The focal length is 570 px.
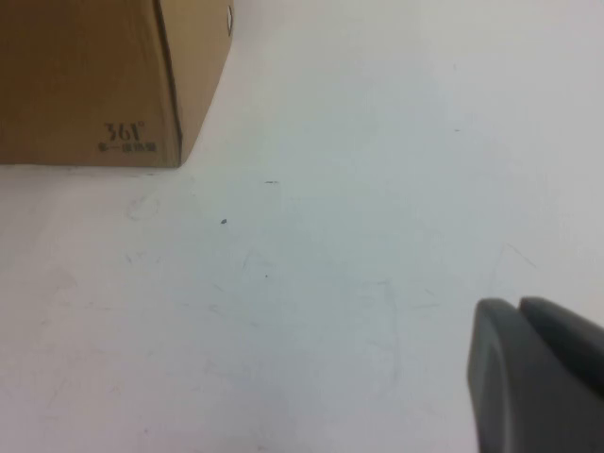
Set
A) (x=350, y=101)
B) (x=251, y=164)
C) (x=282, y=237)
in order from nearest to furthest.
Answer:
(x=282, y=237) < (x=251, y=164) < (x=350, y=101)

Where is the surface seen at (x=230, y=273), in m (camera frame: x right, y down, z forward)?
(-0.035, 0.022, 0.310)

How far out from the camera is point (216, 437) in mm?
238

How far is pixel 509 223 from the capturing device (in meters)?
0.338

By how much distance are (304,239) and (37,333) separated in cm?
14.8

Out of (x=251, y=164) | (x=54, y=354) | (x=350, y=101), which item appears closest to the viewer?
(x=54, y=354)

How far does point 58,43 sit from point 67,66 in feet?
0.047

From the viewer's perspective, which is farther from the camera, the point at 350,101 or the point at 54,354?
the point at 350,101

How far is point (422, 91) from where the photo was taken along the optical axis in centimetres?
46.5

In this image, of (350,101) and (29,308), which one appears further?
(350,101)

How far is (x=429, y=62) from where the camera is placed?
1.654 feet

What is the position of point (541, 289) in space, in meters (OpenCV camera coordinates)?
(0.129, 0.029, 0.298)

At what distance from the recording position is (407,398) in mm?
251

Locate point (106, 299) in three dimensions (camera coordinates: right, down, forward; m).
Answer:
(-0.098, 0.035, 0.297)

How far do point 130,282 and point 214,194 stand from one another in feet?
0.279

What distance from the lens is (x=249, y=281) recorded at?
0.305 metres

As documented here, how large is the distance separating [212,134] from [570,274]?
254 mm

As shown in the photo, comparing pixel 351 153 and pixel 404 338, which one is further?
pixel 351 153

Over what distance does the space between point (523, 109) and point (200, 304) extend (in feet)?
0.979

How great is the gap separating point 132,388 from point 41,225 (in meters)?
0.139

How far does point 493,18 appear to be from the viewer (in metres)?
0.580

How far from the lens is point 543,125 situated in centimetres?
42.1

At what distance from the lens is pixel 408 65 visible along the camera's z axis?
0.501m
